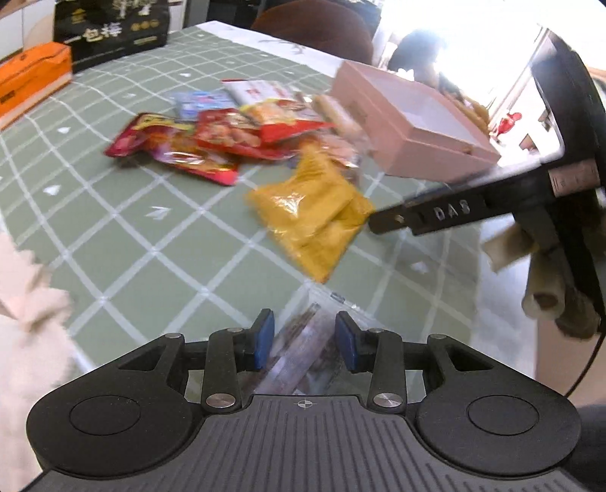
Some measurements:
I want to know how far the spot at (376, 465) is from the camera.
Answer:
approximately 4.0 centimetres
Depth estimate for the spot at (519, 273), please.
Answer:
approximately 27.4 centimetres
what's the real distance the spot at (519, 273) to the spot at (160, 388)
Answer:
approximately 37.1 centimetres
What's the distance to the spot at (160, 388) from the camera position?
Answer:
approximately 5.9 centimetres
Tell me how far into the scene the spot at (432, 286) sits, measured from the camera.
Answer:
approximately 21.8 centimetres
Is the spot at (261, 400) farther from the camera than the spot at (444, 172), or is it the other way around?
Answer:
the spot at (444, 172)
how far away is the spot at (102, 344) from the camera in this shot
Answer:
approximately 12.5 centimetres
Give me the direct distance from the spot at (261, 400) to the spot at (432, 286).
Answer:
approximately 19.7 centimetres
